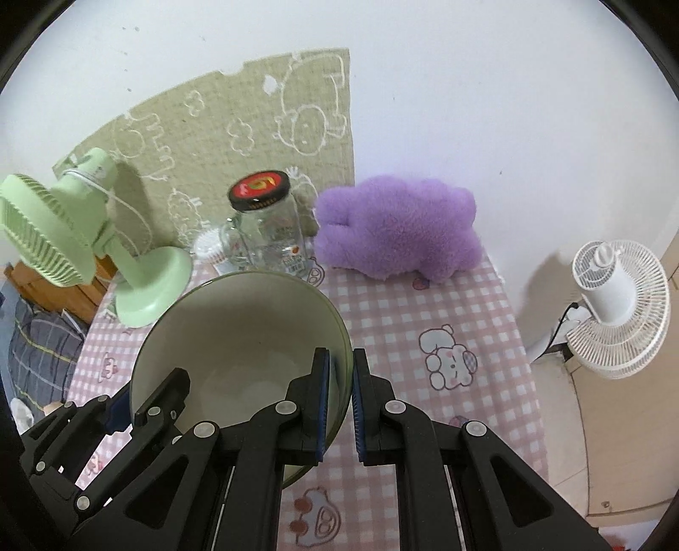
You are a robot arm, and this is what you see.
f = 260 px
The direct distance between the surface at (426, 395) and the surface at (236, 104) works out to 40.7 centimeters.
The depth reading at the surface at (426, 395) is 24.6 centimeters.
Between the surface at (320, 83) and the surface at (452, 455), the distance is 34.5 centimeters.
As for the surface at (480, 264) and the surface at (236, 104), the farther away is the surface at (480, 264).
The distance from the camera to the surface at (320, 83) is 23.5 centimeters.
